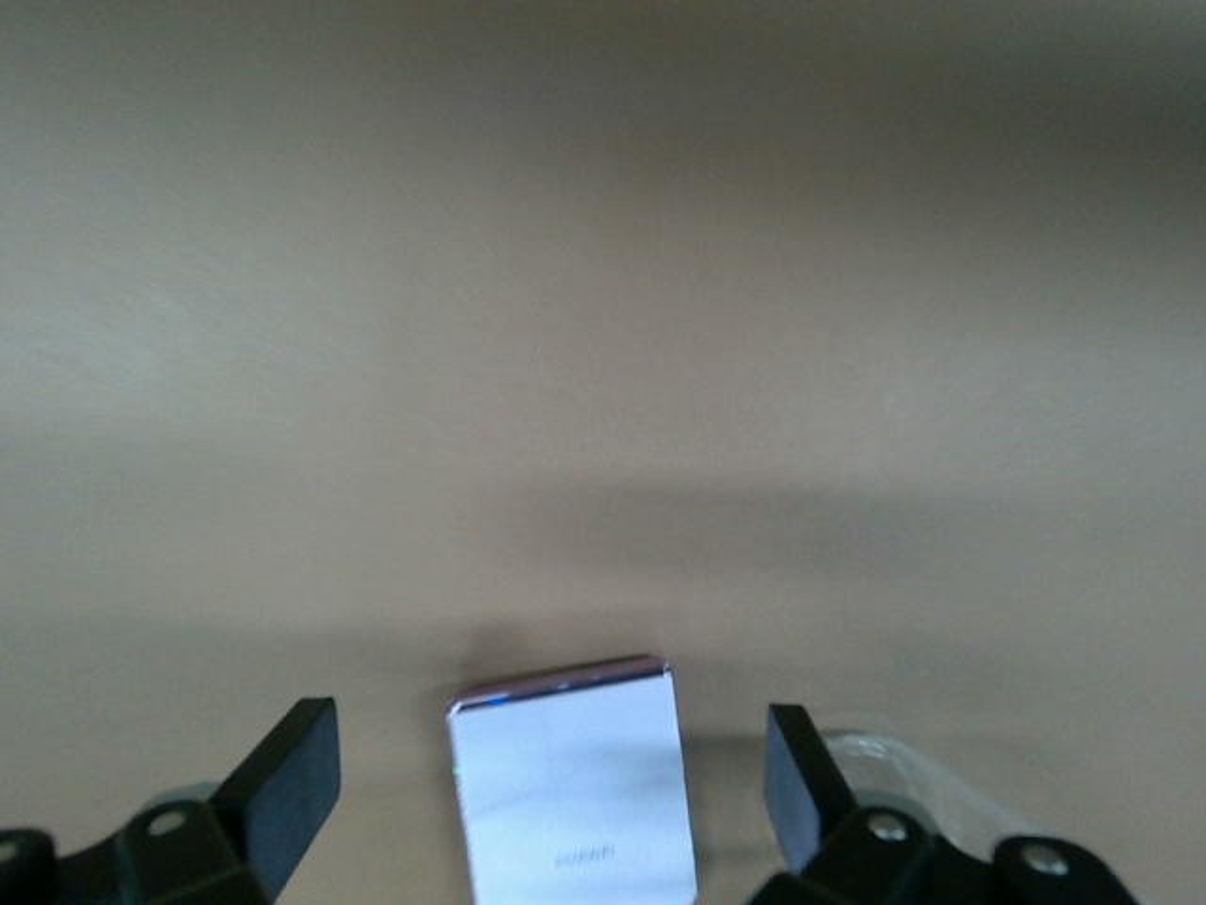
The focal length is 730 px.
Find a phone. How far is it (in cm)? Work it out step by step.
Location: (571, 790)
Endpoints: (459, 806), (685, 778)
Size in the image = √((685 - 459)² + (806 - 778)²) = 228 px
Actual size ≈ 7.6 cm
Depth = focal length · actual size / size in the image = 730 · 7.6 / 228 = 24.3 cm
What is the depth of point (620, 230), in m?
0.255
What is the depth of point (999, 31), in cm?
27.1
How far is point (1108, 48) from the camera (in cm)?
27.6
